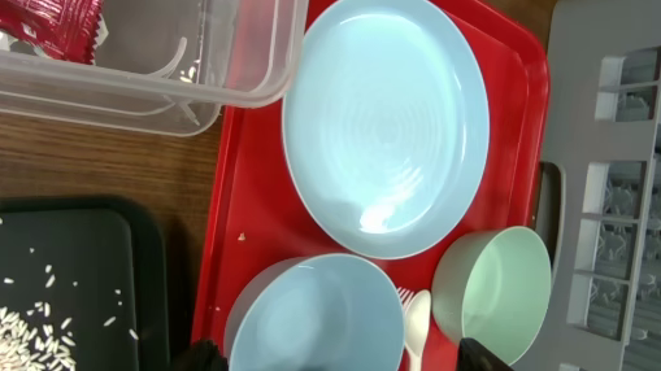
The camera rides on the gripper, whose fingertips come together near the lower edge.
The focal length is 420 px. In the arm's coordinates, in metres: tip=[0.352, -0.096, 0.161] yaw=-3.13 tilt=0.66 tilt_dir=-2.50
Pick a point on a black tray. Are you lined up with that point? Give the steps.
Black tray: pixel (94, 235)
Going straight down, the gripper lands at: (177, 245)
Error right in the image ≈ -0.041 m
Error up in the image ≈ 0.009 m
Image right, in the arm's axes = (cos(yaw), sin(yaw)) = (cos(-3.13), sin(-3.13)) = (-1.000, -0.012)
Image up, in the arm's axes = (-sin(yaw), cos(yaw)) = (0.012, -1.000)
Move = error right × image right + error up × image up = -0.041 × (-1.000, -0.012) + 0.009 × (0.012, -1.000) = (0.041, -0.009) m
Goal = tip + move = (0.352, -0.096) + (0.041, -0.009) = (0.393, -0.105) m
Length of the move = √(0.041² + (-0.009)²) = 0.042 m
Lined up (within 0.02 m)? 0.042 ≥ 0.02, so no
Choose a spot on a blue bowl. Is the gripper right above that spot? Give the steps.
Blue bowl: pixel (316, 319)
Going straight down, the gripper lands at: (177, 245)
Error right in the image ≈ 0.089 m
Error up in the image ≈ -0.058 m
Image right, in the arm's axes = (cos(yaw), sin(yaw)) = (cos(-3.13), sin(-3.13)) = (-1.000, -0.012)
Image up, in the arm's axes = (-sin(yaw), cos(yaw)) = (0.012, -1.000)
Move = error right × image right + error up × image up = 0.089 × (-1.000, -0.012) + (-0.058) × (0.012, -1.000) = (-0.090, 0.057) m
Goal = tip + move = (0.352, -0.096) + (-0.090, 0.057) = (0.262, -0.039) m
Length of the move = √((-0.090)² + 0.057²) = 0.107 m
Lined up (within 0.02 m)? 0.107 ≥ 0.02, so no
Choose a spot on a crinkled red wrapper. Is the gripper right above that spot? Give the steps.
Crinkled red wrapper: pixel (38, 8)
Going straight down, the gripper lands at: (177, 245)
Error right in the image ≈ -0.058 m
Error up in the image ≈ 0.099 m
Image right, in the arm's axes = (cos(yaw), sin(yaw)) = (cos(-3.13), sin(-3.13)) = (-1.000, -0.012)
Image up, in the arm's axes = (-sin(yaw), cos(yaw)) = (0.012, -1.000)
Move = error right × image right + error up × image up = -0.058 × (-1.000, -0.012) + 0.099 × (0.012, -1.000) = (0.059, -0.098) m
Goal = tip + move = (0.352, -0.096) + (0.059, -0.098) = (0.411, -0.194) m
Length of the move = √(0.059² + (-0.098)²) = 0.114 m
Lined up (within 0.02 m)? 0.114 ≥ 0.02, so no
